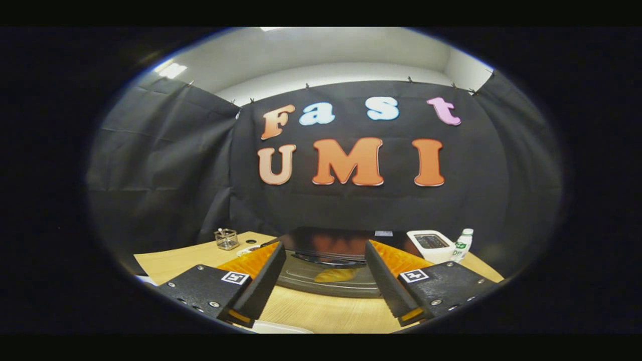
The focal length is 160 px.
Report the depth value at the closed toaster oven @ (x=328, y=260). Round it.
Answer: 0.29 metres
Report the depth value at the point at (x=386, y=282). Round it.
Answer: 0.08 metres
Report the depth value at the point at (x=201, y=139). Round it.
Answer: 0.77 metres
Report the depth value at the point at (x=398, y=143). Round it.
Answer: 0.74 metres
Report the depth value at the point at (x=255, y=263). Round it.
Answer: 0.10 metres
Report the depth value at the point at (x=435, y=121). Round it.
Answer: 0.67 metres
